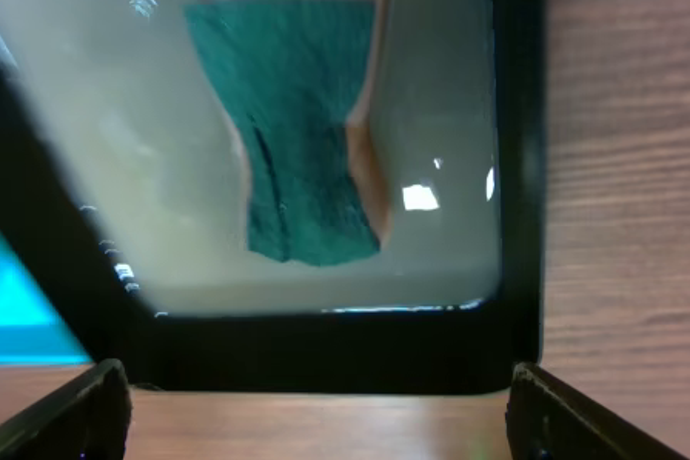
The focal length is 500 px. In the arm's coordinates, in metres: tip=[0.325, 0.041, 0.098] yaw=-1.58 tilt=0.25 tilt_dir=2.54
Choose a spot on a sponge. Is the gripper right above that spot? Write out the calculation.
Sponge: at (284, 33)
Where the gripper would land: (354, 158)
Gap right in the image ~ -0.019 m
Gap up in the image ~ 0.042 m
Image right, in the arm's axes = (cos(yaw), sin(yaw)) = (cos(-1.58), sin(-1.58)) = (-0.009, -1.000)
Image up, in the arm's axes = (-sin(yaw), cos(yaw)) = (1.000, -0.009)
Move = gap right * image right + gap up * image up = -0.019 * (-0.009, -1.000) + 0.042 * (1.000, -0.009) = (0.042, 0.019) m
New position = tip + move = (0.325, 0.041) + (0.042, 0.019) = (0.367, 0.060) m
Length of the move = sqrt(0.042**2 + 0.019**2) = 0.046 m
Lined up (within 0.02 m)? 0.046 >= 0.02, so no
